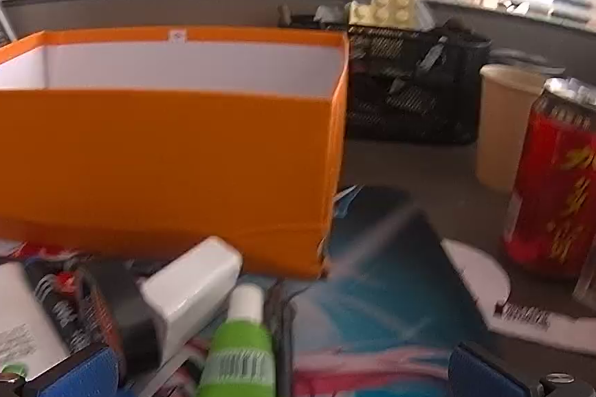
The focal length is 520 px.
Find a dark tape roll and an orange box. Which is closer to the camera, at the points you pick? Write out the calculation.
Dark tape roll: pixel (110, 300), depth ≈ 19.5 cm
Orange box: pixel (144, 141), depth ≈ 25.5 cm
Compare the depths: 19.5 < 25.5
Closer to the camera: dark tape roll
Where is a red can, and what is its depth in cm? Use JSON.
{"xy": [572, 151], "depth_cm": 25.2}
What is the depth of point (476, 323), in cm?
25.6
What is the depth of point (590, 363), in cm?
22.8
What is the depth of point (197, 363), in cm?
23.0
